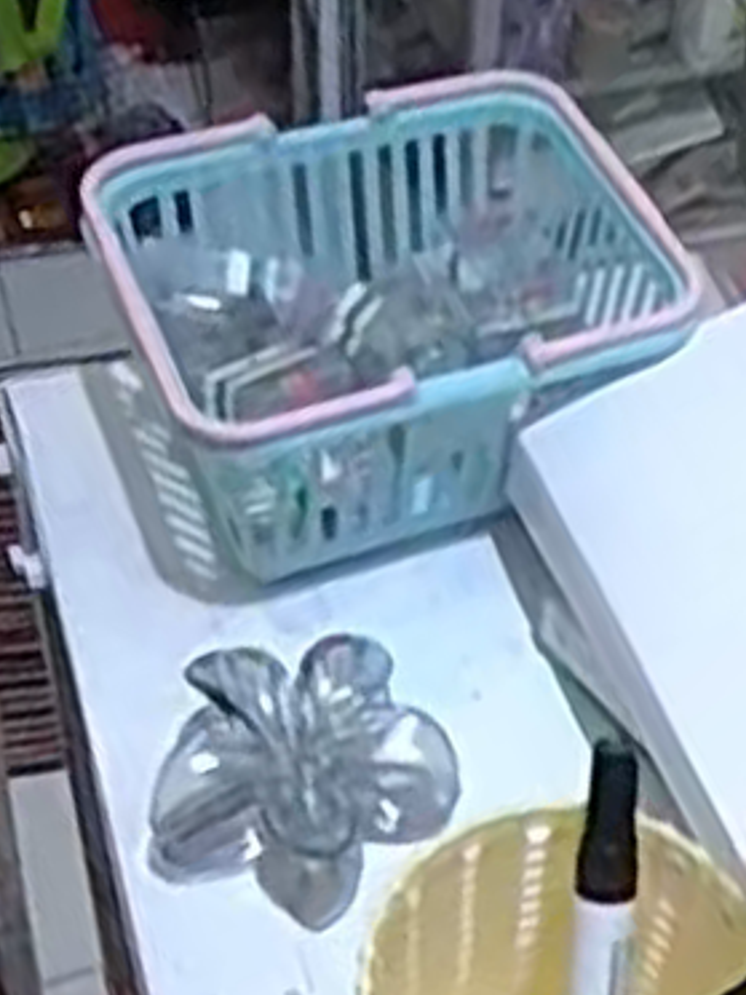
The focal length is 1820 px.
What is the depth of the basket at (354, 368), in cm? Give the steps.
Endpoints: (111, 396), (697, 271)
Actual size: about 18.5 cm
Apparent size = sqrt((697 - 111)^2 + (396 - 271)^2) = 599 px
Distance from the camera = focal length * actual size / apparent size = 1820 * 18.5 / 599 = 56.2 cm
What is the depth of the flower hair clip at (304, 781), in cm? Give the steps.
Endpoints: (153, 781), (460, 781)
Actual size: about 8.2 cm
Apparent size = 460 - 153 = 307 px
Distance from the camera = focal length * actual size / apparent size = 1820 * 8.2 / 307 = 48.6 cm
